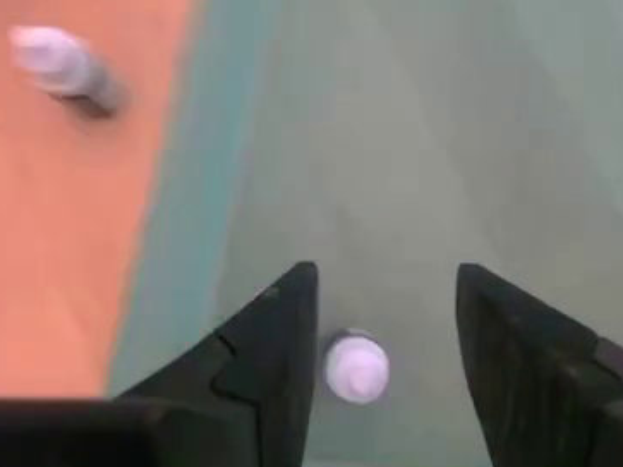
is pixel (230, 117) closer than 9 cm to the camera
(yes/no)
No.
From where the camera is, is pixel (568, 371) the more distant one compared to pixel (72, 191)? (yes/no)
No.
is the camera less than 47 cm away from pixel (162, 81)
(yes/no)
Yes.
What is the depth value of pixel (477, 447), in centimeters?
19.2 cm.
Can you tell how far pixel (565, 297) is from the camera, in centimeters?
19.7 cm.
